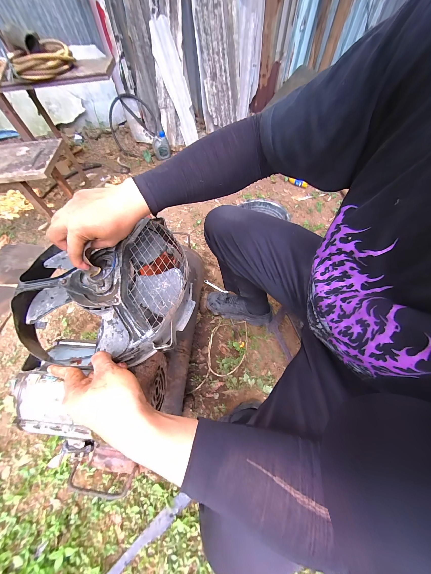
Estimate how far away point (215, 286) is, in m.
1.02
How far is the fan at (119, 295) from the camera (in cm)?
35.2
